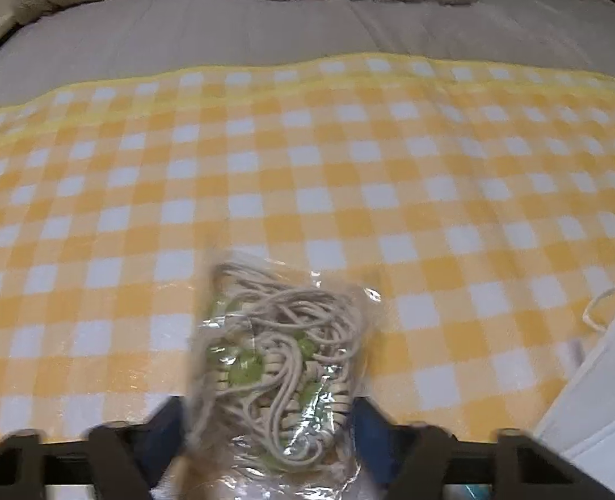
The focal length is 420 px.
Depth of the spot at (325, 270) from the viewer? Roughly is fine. approximately 0.22 meters
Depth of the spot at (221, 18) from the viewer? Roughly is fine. approximately 0.45 meters
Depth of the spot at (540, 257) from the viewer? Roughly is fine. approximately 0.22 meters
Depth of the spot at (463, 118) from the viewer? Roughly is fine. approximately 0.30 meters
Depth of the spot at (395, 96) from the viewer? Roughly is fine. approximately 0.31 meters
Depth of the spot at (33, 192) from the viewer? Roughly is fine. approximately 0.25 meters
